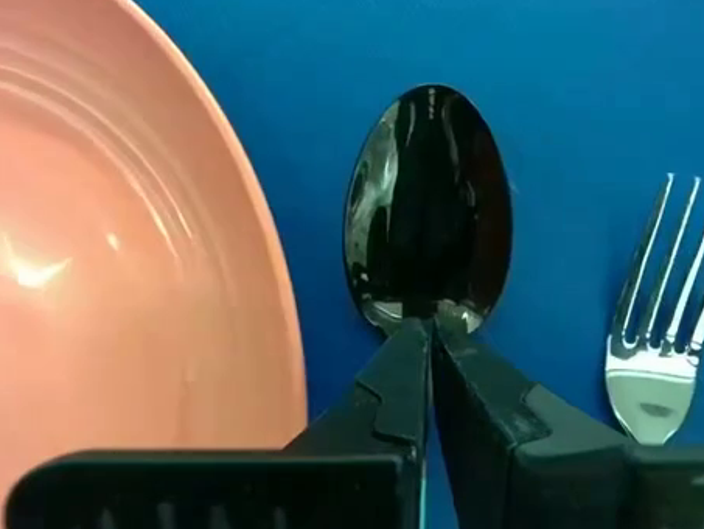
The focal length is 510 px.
Input: Need depth of the spoon at pixel (428, 201) from the camera.
Output: 5.1 inches
Input: Is pixel (661, 273) nearer than 2.8 inches to the camera or not? Reply YES or NO.
Output: NO
Input: Looking at this photo, what's the depth of pixel (209, 319)?
Output: 5.2 inches
Input: How far off is pixel (667, 238) from whoever took this picture?
Output: 5.4 inches
